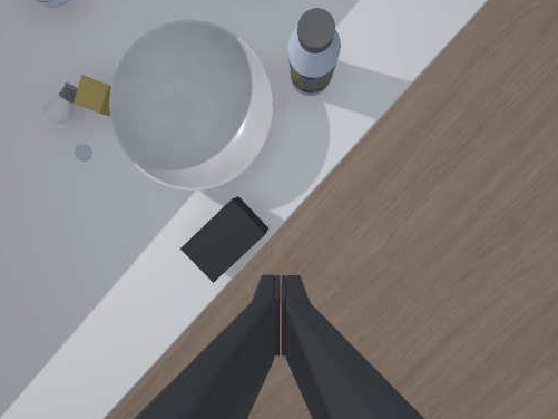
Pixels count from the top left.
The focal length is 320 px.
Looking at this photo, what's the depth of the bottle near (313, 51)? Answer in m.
about 0.269 m
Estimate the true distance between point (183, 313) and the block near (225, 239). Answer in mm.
about 134 mm
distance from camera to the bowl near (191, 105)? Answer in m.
about 0.391 m
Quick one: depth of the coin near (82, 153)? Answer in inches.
about 16.1 in
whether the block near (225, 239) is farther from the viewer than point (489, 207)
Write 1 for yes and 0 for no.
0
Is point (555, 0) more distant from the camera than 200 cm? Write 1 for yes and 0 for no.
0
